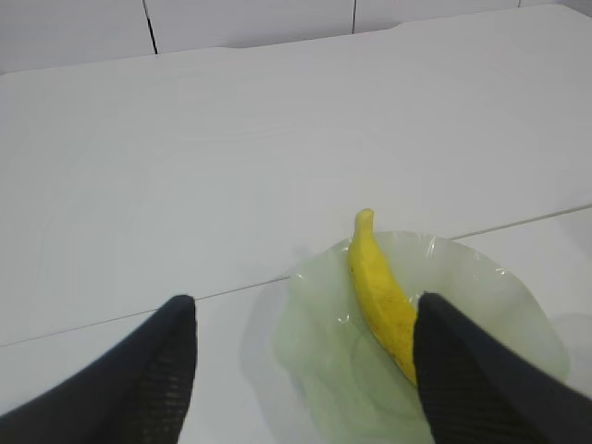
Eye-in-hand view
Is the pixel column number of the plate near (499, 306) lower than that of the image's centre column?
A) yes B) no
B
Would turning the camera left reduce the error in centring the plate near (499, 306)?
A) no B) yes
A
